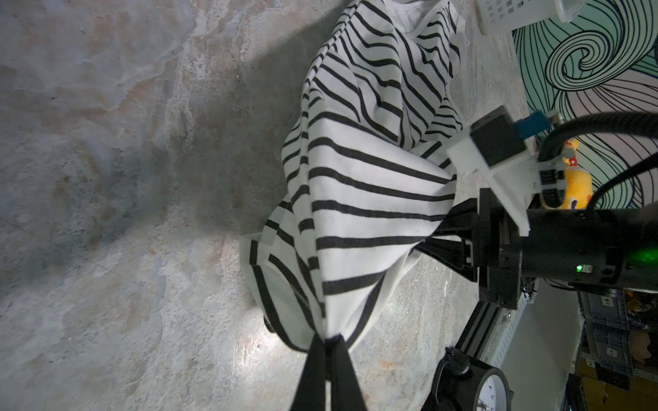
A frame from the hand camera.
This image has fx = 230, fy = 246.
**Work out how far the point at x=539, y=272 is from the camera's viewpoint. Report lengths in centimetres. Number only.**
18.7

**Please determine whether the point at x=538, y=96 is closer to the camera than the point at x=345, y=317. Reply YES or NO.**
NO

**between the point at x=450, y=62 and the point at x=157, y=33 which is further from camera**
point at x=450, y=62

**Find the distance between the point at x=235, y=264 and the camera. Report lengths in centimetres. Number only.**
18.6

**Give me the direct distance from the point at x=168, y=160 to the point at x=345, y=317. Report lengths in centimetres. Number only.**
15.8

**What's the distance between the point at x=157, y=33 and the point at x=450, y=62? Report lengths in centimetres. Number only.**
36.8

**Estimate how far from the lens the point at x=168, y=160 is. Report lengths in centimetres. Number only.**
16.4

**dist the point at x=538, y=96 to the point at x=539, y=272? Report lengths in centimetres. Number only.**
64.4

